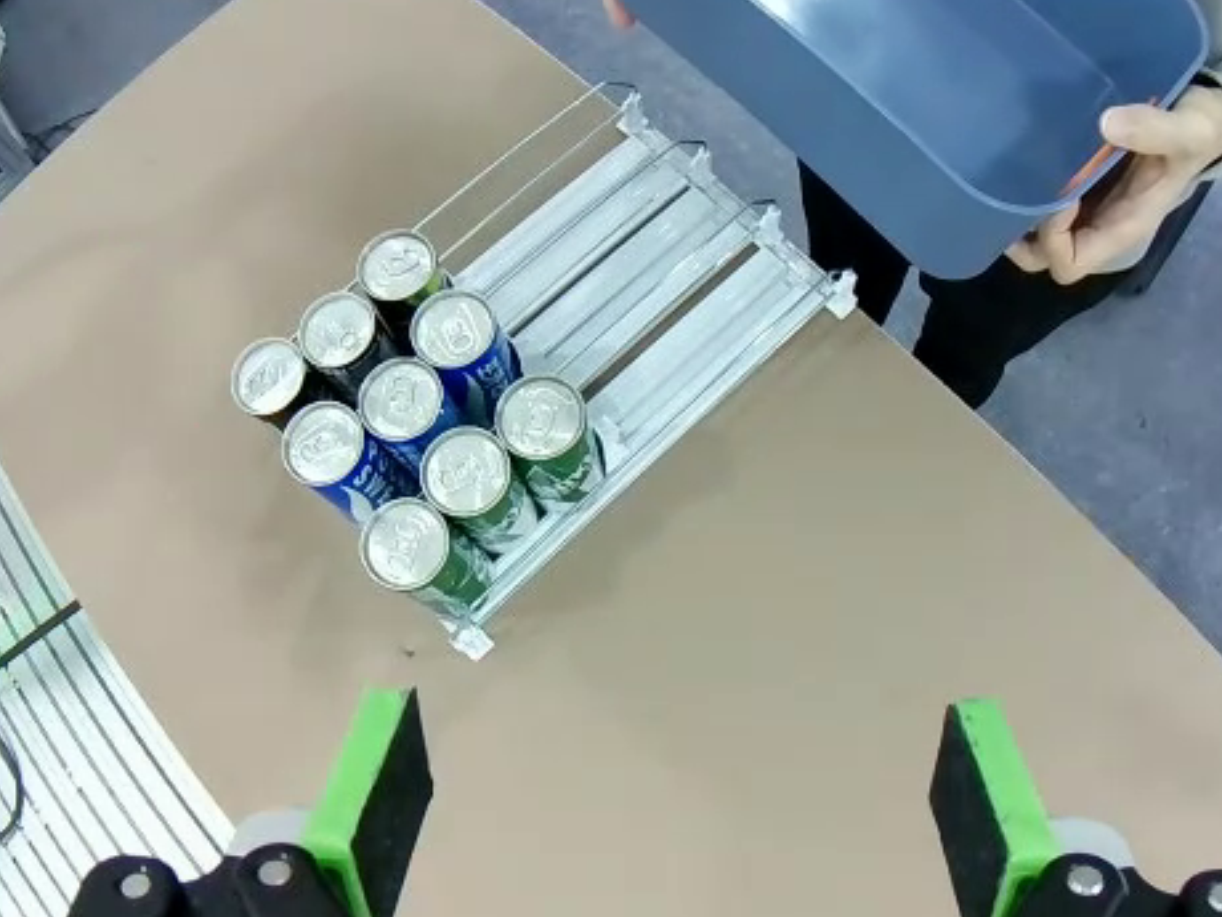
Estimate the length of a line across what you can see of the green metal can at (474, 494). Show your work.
Actual size ≈ 4.5 cm
Endpoints: (452, 517), (508, 461)
Size in the image = sqrt((508 - 452)^2 + (517 - 461)^2) = 79 px
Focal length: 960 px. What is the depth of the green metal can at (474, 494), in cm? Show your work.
Depth = focal length * actual size / size in the image = 960 * 4.5 / 79 = 54.7 cm
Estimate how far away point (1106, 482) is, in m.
1.58
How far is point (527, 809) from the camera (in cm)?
60.6
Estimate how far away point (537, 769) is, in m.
0.61
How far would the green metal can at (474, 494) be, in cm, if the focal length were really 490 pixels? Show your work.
Depth = focal length * actual size / size in the image = 490 * 4.5 / 79 = 27.9 cm
